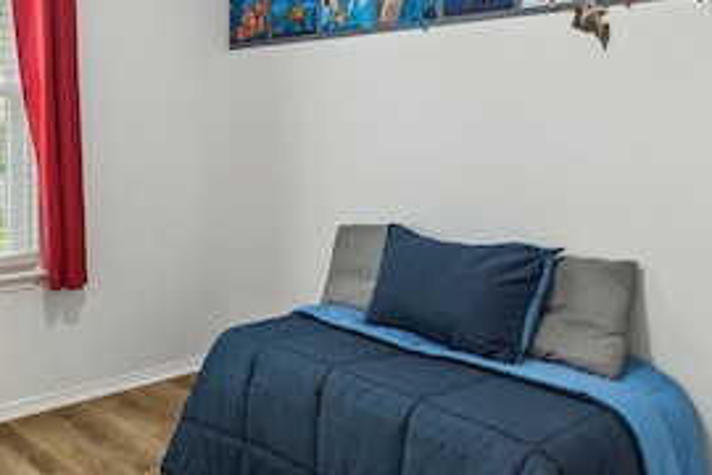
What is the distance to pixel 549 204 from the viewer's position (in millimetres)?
2777

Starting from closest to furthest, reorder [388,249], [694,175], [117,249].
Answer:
[694,175] → [388,249] → [117,249]

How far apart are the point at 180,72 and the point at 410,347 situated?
1933 mm

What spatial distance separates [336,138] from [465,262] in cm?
106

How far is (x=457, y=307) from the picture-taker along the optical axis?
2618mm

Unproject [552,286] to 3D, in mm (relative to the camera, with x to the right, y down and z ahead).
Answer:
(625, 142, 2643)

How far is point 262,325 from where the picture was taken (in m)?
2.91

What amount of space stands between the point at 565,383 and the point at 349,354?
0.67 metres

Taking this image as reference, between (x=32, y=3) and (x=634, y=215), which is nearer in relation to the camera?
(x=634, y=215)

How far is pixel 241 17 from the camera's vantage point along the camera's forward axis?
12.6ft

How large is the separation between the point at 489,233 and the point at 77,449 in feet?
5.90

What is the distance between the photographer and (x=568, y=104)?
2.69m

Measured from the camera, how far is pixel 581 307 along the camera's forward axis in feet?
8.38

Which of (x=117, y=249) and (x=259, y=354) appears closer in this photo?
(x=259, y=354)

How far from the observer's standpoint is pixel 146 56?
3.61 m

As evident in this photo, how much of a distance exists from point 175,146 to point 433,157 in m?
1.40

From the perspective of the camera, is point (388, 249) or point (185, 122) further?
point (185, 122)

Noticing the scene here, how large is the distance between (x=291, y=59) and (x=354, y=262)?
108 cm

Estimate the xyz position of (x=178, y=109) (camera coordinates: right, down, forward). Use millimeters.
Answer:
(-910, -653, 3779)

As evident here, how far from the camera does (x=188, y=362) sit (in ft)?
13.1

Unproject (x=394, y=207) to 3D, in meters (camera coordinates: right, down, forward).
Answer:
(0.15, -0.14, 3.28)

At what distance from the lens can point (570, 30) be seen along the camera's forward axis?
2.65 m

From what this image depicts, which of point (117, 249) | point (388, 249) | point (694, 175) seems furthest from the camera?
point (117, 249)
